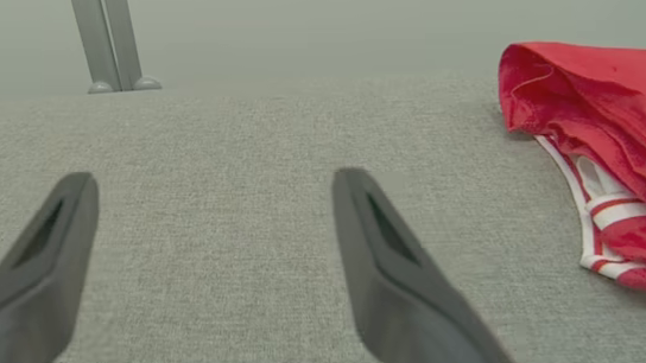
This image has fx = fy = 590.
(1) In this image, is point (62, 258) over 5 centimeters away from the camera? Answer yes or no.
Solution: yes
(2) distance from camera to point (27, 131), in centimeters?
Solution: roughly 39.8 centimeters
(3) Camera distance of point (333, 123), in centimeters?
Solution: roughly 39.8 centimeters
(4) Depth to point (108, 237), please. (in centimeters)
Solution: roughly 29.4 centimeters
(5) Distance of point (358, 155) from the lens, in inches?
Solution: roughly 14.1 inches
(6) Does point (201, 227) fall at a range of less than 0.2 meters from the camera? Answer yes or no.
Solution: no
